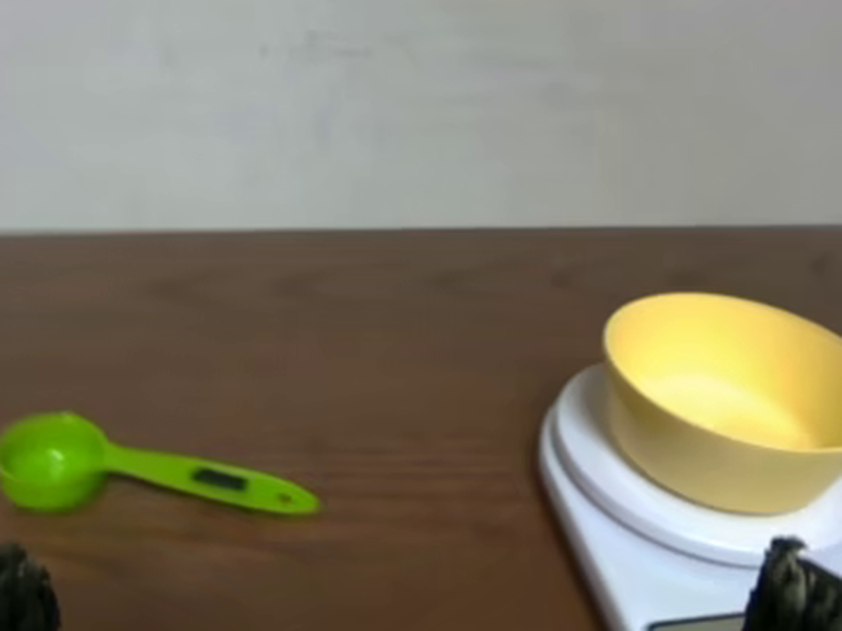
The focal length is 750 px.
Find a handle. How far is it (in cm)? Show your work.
Location: (235, 485)
Edge pixels: (105, 453), (317, 506)
Size in pixels = sqrt((317 - 105)**2 + (506 - 453)**2) = 219 px
Actual size ~ 9.7 cm
Distance from the camera = focal length * actual size / size in pixels = 750 * 9.7 / 219 = 33.2 cm
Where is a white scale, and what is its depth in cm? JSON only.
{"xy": [668, 551], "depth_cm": 29.9}
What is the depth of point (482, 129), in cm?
60.8
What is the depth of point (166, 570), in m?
0.301
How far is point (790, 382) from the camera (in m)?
0.356
